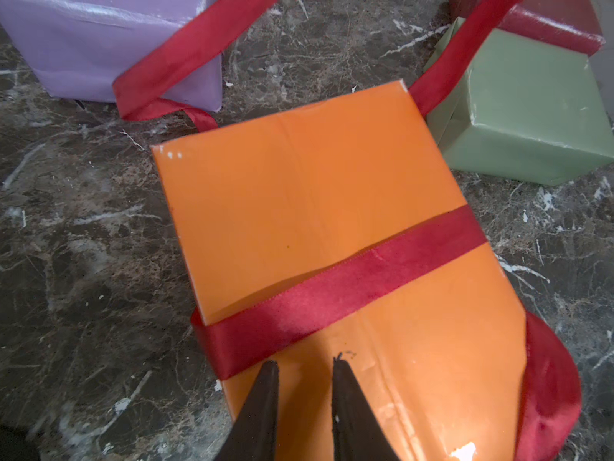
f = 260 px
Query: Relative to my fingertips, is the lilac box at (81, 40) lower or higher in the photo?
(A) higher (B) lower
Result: (A) higher
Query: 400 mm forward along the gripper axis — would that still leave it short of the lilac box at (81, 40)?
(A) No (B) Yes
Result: (A) No
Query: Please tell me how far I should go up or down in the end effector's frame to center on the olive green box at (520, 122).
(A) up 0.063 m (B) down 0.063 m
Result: (A) up 0.063 m
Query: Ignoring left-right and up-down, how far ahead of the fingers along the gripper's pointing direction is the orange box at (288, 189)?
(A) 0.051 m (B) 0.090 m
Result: (A) 0.051 m
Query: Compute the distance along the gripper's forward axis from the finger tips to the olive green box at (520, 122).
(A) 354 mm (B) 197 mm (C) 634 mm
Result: (B) 197 mm
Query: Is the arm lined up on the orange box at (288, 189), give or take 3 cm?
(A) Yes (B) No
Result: (B) No
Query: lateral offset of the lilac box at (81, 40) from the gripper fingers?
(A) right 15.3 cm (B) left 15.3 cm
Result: (B) left 15.3 cm
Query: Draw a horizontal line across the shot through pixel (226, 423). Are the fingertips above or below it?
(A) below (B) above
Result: (B) above
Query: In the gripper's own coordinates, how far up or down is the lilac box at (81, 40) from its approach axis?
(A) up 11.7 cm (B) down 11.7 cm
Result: (A) up 11.7 cm
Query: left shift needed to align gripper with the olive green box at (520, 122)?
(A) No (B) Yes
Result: (A) No
